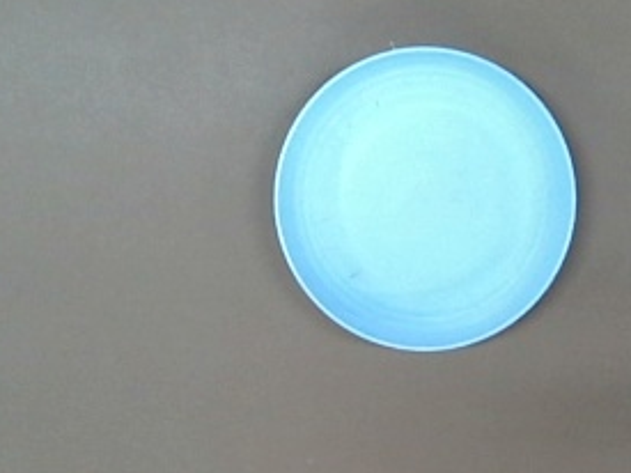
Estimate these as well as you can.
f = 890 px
Check: the spot at pixel <166, 272> nearer than 100 cm to camera?
=> Yes
Say the depth of the spot at pixel <166, 432>. I need it in centimeters.
=> 65.5
Checking: how far is the spot at pixel <125, 58> from my camera right now? I need it in centimeters.
=> 63.5
distance from camera to the spot at pixel <205, 182>? I need it in centimeters.
=> 63.4
How far into the scene is the spot at pixel <361, 249>, counting from the camera? I need it in centimeters.
=> 61.5
Need depth of the spot at pixel <49, 288> from the camera. I need it in centimeters.
=> 65.9
